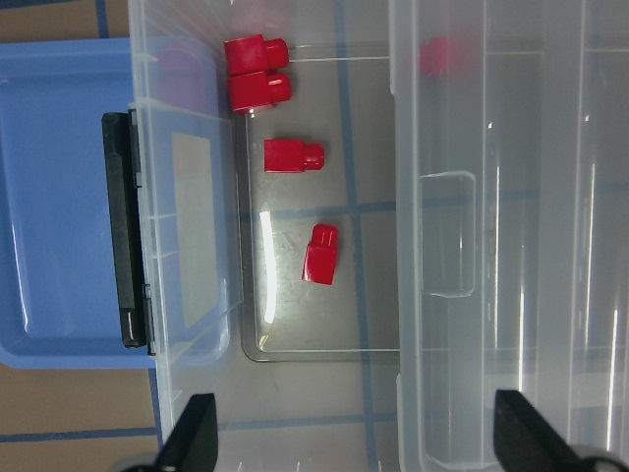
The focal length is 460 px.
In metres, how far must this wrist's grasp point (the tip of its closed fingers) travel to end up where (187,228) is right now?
0.23

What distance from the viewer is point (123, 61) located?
0.45 metres

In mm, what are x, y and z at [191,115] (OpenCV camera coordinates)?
(-101, -98, 366)

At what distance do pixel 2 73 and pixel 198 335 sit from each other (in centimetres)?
34.4

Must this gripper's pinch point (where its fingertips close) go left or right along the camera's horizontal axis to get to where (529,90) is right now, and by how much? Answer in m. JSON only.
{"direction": "right", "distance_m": 0.198}

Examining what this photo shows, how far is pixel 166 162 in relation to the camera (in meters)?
0.32

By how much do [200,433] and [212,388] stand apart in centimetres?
31.1

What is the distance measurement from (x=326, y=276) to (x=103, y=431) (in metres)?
0.32

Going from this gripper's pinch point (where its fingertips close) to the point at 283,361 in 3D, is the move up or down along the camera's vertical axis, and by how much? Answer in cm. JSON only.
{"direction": "down", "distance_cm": 7.9}

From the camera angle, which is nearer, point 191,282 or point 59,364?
point 191,282

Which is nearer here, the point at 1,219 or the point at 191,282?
the point at 191,282

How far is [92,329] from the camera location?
0.51m

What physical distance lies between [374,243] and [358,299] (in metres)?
0.06

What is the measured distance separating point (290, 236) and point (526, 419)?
1.222ft

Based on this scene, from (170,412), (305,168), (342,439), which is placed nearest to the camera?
(170,412)

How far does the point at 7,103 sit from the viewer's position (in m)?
0.47

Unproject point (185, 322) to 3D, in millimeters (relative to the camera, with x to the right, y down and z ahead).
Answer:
(-103, 66, 355)

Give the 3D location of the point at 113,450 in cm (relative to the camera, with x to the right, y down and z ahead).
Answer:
(-23.7, 24.8, 53.0)

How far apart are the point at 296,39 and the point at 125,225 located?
24.8 cm

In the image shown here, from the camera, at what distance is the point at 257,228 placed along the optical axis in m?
0.48

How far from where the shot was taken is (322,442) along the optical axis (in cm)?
51.5

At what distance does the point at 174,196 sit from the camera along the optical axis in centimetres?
33.4

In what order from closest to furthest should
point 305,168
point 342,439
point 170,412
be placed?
point 170,412, point 305,168, point 342,439

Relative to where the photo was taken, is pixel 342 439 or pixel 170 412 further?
pixel 342 439

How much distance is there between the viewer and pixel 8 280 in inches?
19.46

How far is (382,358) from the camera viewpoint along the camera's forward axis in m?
0.50

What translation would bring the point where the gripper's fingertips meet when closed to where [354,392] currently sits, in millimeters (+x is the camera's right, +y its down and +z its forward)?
(29, 114, 345)
